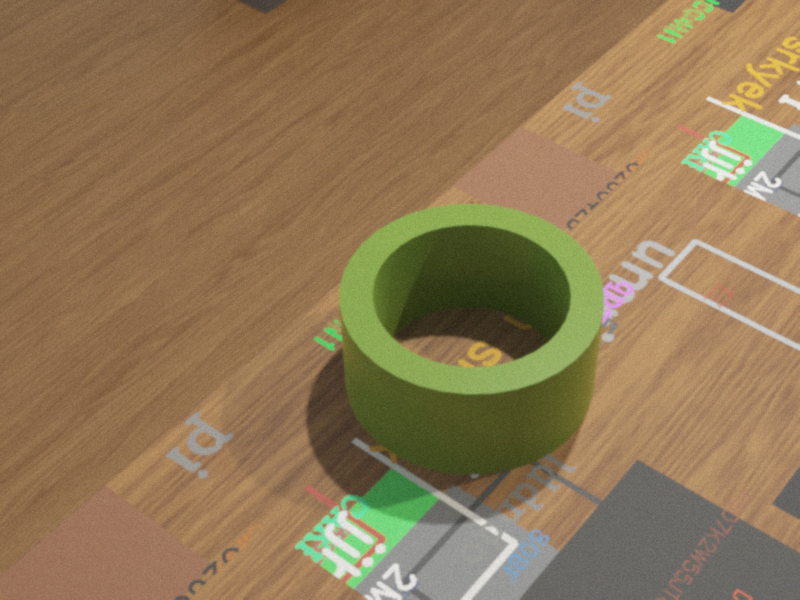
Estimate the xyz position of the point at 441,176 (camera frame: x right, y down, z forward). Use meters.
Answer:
(0.061, -0.181, 1.957)

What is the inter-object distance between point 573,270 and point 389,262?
7.2cm

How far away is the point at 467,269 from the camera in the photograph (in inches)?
21.91

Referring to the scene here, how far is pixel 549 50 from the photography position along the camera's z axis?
85.36 inches

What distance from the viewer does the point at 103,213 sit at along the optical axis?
1916 millimetres

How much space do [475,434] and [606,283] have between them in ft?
0.398

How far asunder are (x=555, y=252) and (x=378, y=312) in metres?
0.074

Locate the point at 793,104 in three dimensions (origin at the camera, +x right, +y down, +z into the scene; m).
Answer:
(0.196, -0.097, 0.665)

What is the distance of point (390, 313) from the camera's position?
1.805ft

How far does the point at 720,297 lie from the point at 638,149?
102 millimetres

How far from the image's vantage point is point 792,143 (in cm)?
64.4

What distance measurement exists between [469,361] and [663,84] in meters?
0.213

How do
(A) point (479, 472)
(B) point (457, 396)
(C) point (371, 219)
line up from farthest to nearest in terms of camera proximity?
(C) point (371, 219) > (A) point (479, 472) > (B) point (457, 396)

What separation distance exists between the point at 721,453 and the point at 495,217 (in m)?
0.129

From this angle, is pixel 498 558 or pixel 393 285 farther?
pixel 393 285

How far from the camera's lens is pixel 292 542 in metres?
0.492

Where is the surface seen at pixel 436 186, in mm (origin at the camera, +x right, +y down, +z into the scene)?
(53, -165, 1942)

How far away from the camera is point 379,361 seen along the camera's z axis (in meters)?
0.488

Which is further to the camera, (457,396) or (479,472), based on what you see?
(479,472)

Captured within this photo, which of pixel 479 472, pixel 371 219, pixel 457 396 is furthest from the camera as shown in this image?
pixel 371 219

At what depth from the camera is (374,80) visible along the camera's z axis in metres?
2.122

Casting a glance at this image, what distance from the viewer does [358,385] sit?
513 mm

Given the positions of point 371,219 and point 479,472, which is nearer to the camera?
point 479,472
